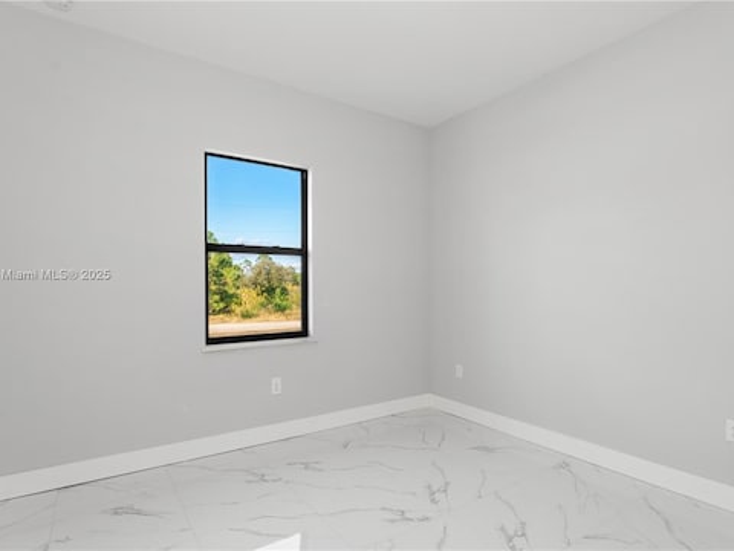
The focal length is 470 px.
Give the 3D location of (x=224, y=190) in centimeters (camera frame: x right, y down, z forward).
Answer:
(-100, -60, 339)

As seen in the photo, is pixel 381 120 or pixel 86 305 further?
pixel 381 120

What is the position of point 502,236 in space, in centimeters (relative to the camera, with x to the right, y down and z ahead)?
(105, -30, 353)

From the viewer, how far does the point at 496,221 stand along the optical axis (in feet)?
11.8

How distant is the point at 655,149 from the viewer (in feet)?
8.25

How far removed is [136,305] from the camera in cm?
294

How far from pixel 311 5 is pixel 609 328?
252 centimetres

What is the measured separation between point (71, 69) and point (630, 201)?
3.29 m

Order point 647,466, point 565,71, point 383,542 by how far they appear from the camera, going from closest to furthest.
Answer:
point 383,542 < point 647,466 < point 565,71

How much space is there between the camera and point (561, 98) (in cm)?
305

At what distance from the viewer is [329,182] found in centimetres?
371

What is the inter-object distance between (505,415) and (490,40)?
259 centimetres

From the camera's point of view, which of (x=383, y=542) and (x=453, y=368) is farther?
(x=453, y=368)

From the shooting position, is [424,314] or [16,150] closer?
[16,150]

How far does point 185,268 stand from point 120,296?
1.32ft

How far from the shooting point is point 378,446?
3.23 m

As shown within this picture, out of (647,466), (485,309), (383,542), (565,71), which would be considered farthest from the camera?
(485,309)

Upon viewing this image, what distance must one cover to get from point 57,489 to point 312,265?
2005 mm

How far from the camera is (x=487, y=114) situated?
3666 millimetres

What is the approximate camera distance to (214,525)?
87.3 inches

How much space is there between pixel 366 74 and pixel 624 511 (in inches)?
120

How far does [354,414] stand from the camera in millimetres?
3780

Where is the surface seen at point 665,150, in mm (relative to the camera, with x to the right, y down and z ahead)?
(1664, -693, 2464)
